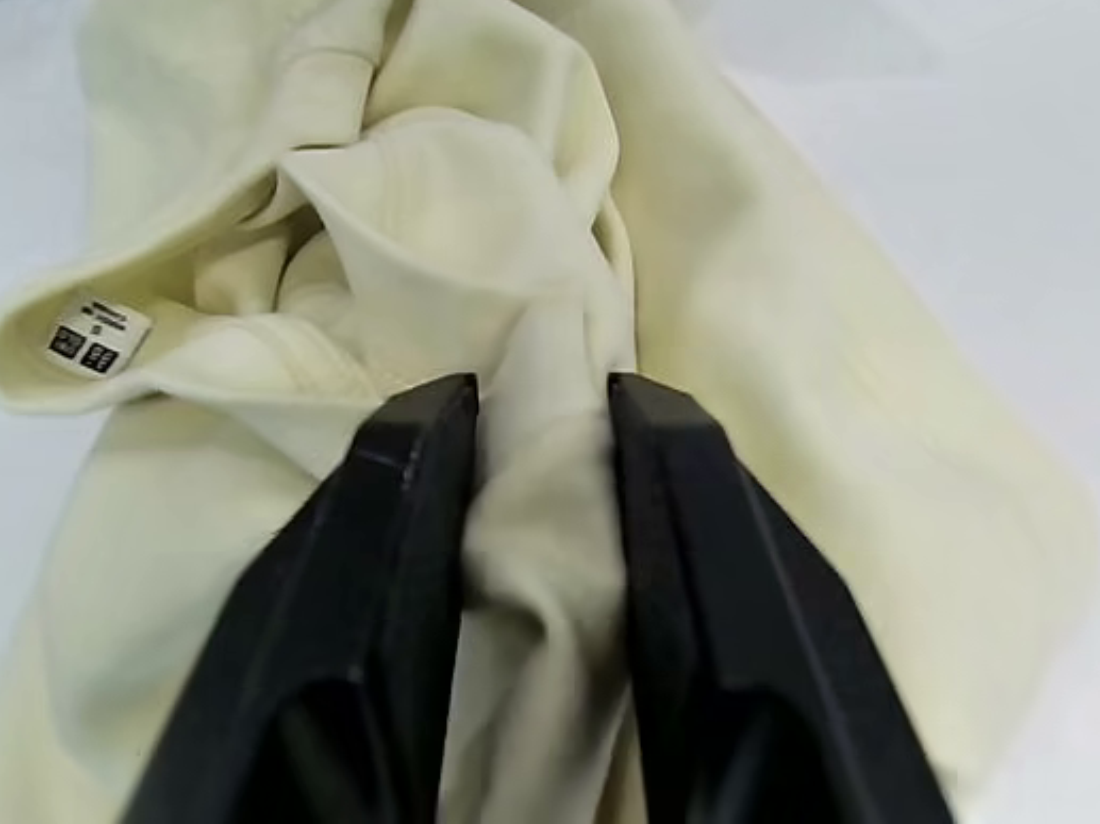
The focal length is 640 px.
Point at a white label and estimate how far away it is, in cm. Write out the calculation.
Location: (98, 337)
Edges: (79, 373), (113, 304)
Span in the image = √((113 - 79)² + (373 - 304)²) = 77 px
True span ≈ 1.4 cm
Depth = focal length · true span / span in the image = 640 · 1.4 / 77 = 11.6 cm
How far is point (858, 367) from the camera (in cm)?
10.7
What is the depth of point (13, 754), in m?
0.103
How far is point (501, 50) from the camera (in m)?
0.123
